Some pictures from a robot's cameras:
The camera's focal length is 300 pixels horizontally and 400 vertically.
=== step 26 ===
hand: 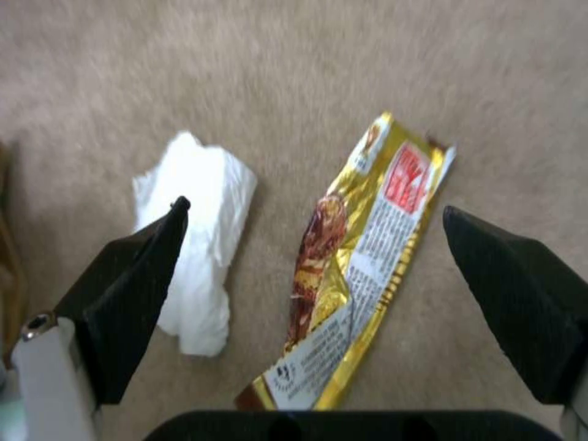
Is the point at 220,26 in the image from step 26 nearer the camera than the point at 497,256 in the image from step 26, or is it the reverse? The point at 497,256 in the image from step 26 is closer to the camera.
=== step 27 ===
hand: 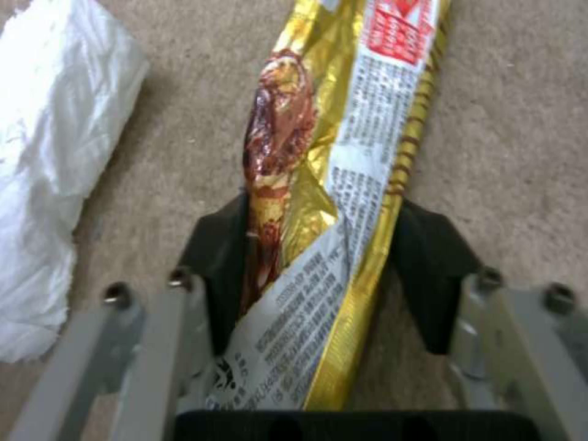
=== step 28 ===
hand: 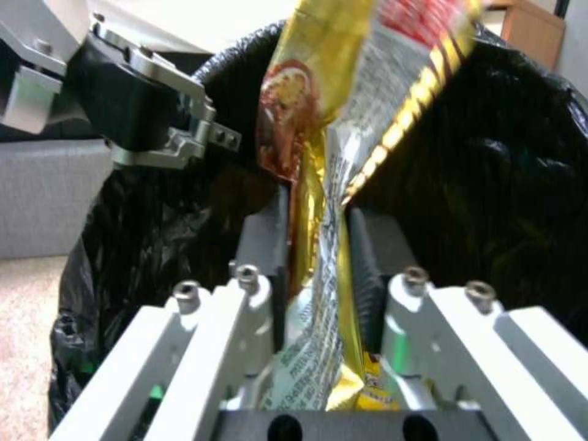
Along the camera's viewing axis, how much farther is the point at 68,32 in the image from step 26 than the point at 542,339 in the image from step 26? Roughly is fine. Around 280 millimeters, I think.
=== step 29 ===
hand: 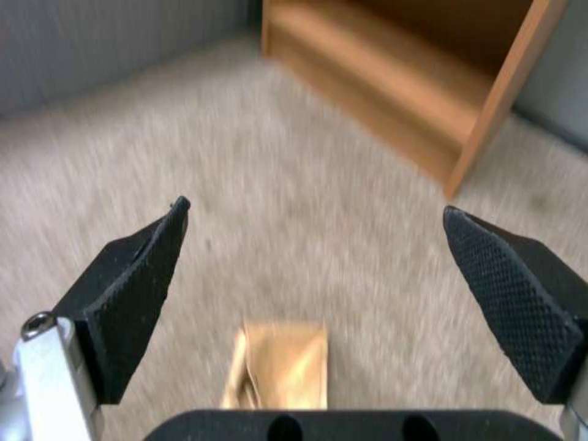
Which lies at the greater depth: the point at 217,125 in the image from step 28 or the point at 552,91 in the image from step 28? The point at 217,125 in the image from step 28 is further away.
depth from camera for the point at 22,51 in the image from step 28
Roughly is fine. It's about 112 millimeters away.
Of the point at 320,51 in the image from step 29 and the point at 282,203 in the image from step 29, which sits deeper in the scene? The point at 320,51 in the image from step 29.
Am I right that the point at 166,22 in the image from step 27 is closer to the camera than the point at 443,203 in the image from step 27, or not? No.
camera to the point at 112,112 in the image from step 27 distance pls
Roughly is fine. Its depth is about 146 millimeters.
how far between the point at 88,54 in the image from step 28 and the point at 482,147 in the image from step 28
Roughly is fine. Just about 191 millimeters.
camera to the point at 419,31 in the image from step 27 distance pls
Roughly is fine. About 133 millimeters.
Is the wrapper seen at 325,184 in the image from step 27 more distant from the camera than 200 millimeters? No.
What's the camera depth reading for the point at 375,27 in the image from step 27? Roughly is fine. Approximately 133 millimeters.
